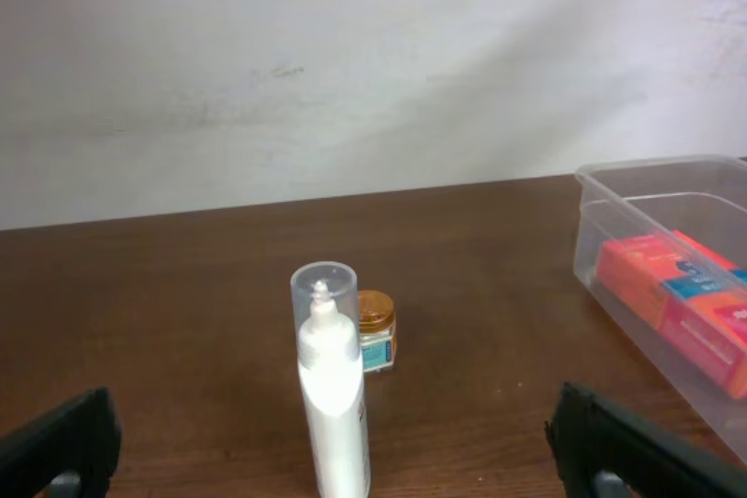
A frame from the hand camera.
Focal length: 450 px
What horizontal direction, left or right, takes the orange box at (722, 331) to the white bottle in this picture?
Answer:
left
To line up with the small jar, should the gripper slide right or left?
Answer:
right
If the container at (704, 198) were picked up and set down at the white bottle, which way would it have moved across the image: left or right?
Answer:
left
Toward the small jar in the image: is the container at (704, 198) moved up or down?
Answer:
down
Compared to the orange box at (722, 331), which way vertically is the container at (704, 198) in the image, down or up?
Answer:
up
